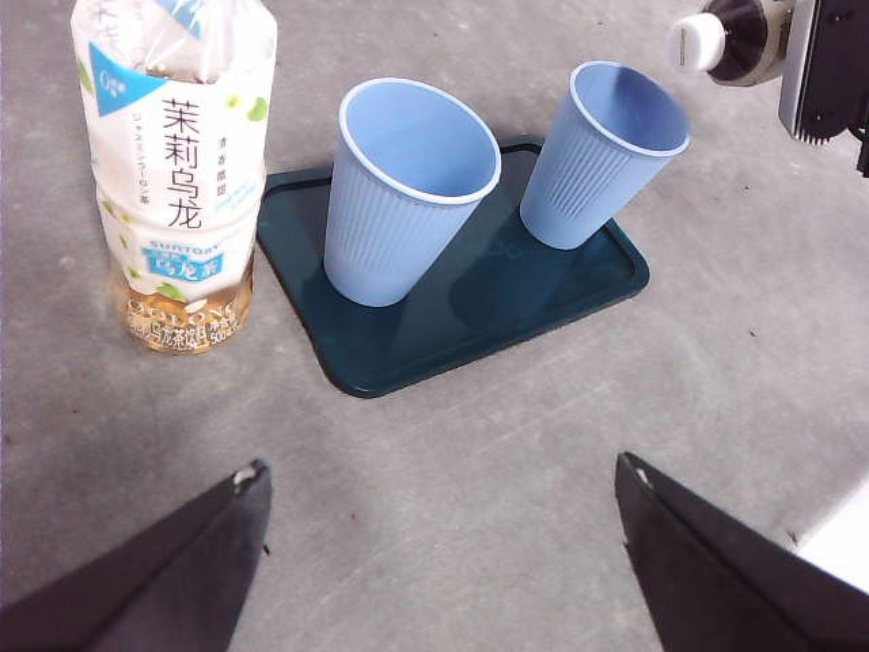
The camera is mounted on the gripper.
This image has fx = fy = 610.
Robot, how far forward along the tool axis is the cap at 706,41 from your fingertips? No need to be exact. 26 centimeters.
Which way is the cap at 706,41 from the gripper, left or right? Right.
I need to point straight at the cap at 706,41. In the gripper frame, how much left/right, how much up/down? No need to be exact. 14 centimeters right, then 10 centimeters up.
